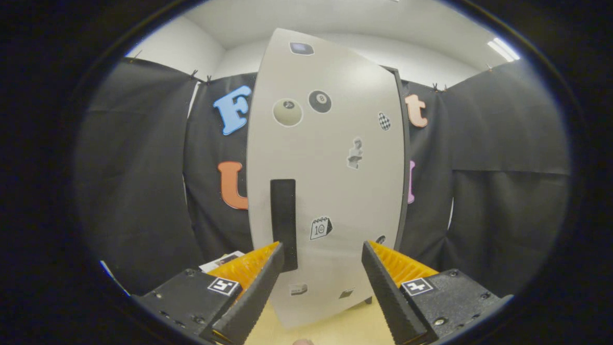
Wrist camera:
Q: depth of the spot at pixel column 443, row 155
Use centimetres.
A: The spot at pixel column 443, row 155 sits about 81.8 centimetres away.
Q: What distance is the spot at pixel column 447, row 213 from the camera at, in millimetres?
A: Close to 809 millimetres.
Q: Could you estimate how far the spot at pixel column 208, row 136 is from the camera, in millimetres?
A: Maybe 921 millimetres.
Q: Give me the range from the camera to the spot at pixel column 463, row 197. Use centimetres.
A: The camera is 70.5 centimetres from the spot at pixel column 463, row 197.
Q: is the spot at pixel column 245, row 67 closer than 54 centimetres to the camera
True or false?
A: False.
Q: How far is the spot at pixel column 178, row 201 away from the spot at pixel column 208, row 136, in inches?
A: Around 19.4 inches, point to point.
